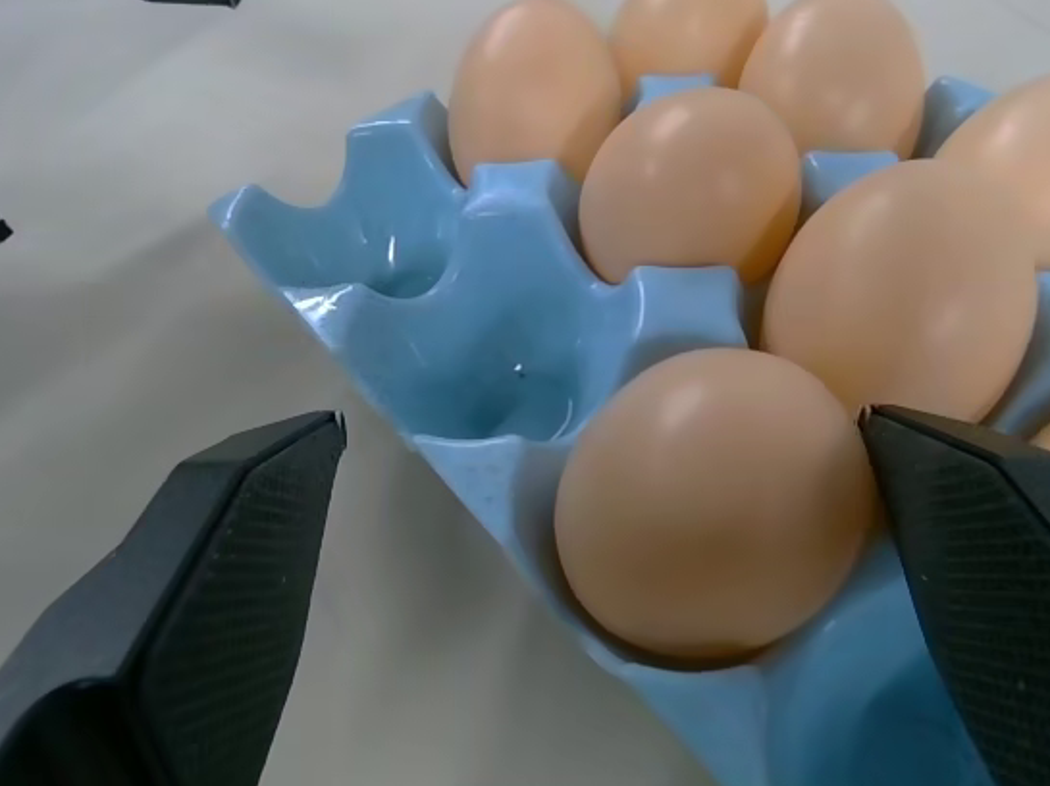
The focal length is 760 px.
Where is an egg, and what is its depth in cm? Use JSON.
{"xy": [717, 497], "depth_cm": 8.5}
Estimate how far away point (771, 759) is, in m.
0.090
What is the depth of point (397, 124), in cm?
16.5
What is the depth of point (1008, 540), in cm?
6.9
